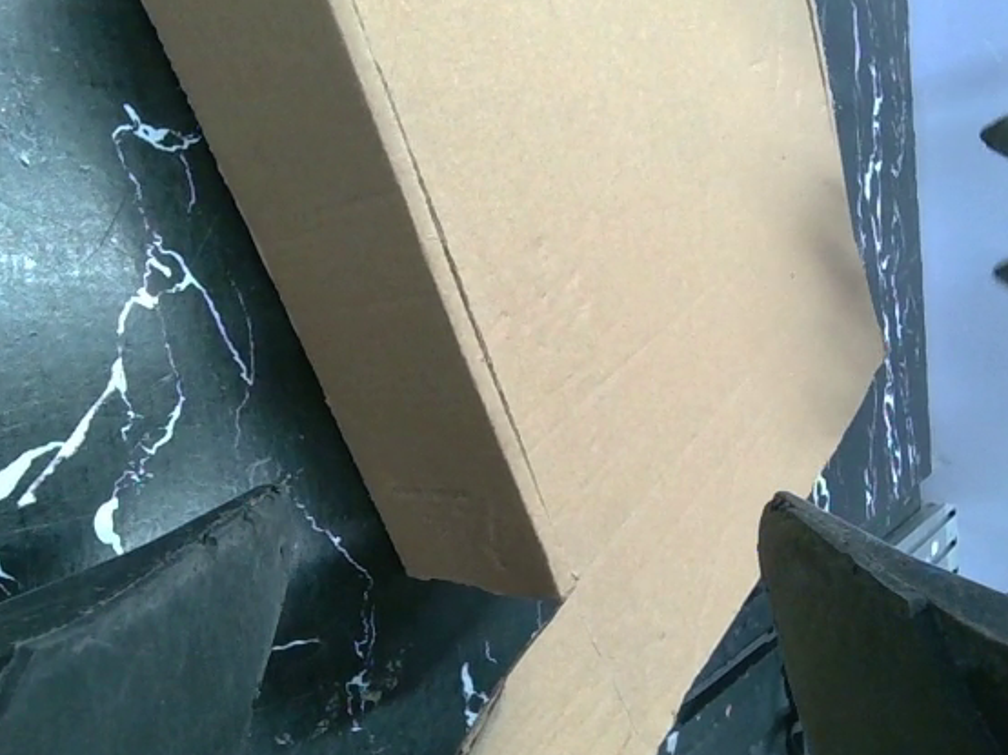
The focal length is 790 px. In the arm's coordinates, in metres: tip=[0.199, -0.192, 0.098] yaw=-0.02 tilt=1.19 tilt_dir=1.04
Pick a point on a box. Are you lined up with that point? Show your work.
Box: at (524, 151)
Spot straight below the gripper: (268, 496)
Offset right in the image ≈ 0.025 m
Offset up in the image ≈ 0.084 m
Image right, in the arm's axes = (cos(yaw), sin(yaw)) = (cos(-0.02), sin(-0.02)) = (1.000, -0.020)
Image up, in the arm's axes = (-sin(yaw), cos(yaw)) = (0.020, 1.000)
Move = offset right * image right + offset up * image up = 0.025 * (1.000, -0.020) + 0.084 * (0.020, 1.000) = (0.027, 0.084) m
New position = tip + move = (0.199, -0.192) + (0.027, 0.084) = (0.226, -0.108) m
Distance to move = sqrt(0.027^2 + 0.084^2) = 0.088 m
Lined up (within 0.02 m)? 0.088 >= 0.02, so no
